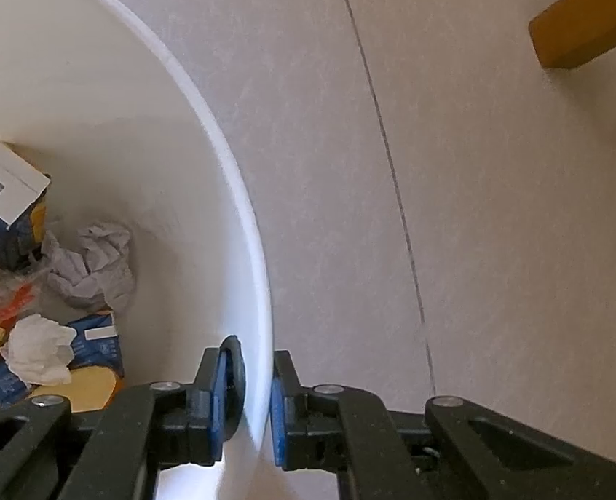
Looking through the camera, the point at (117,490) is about 6.4 centimeters away.
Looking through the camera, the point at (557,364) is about 47.3 centimeters away.
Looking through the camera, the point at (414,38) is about 45.4 centimeters away.
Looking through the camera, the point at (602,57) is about 53.7 centimeters away.
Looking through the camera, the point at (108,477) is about 6.6 centimeters away.
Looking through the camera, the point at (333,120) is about 42.2 centimeters away.
